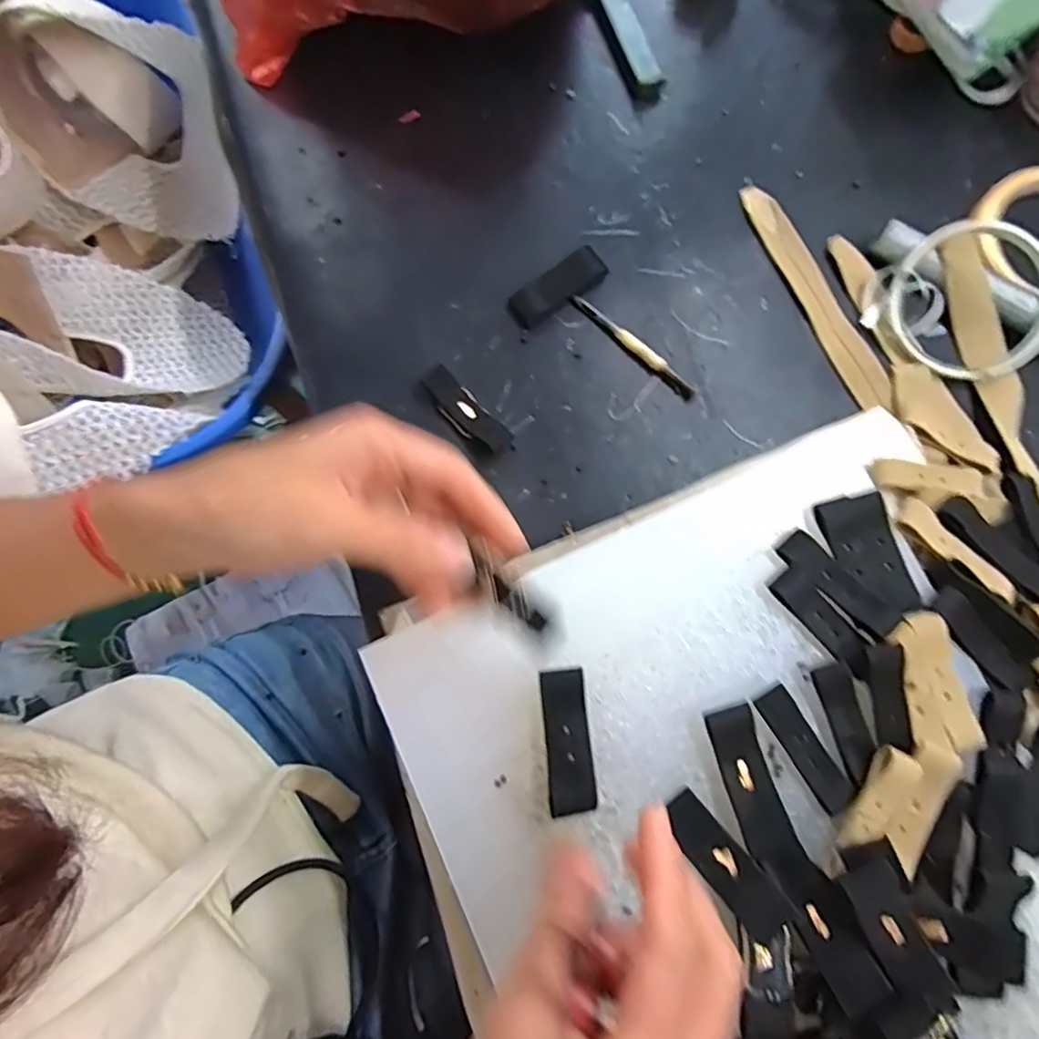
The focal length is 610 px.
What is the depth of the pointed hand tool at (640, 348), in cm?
35.7
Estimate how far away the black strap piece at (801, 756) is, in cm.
27.1
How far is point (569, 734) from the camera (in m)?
0.27
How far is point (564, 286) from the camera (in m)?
0.35
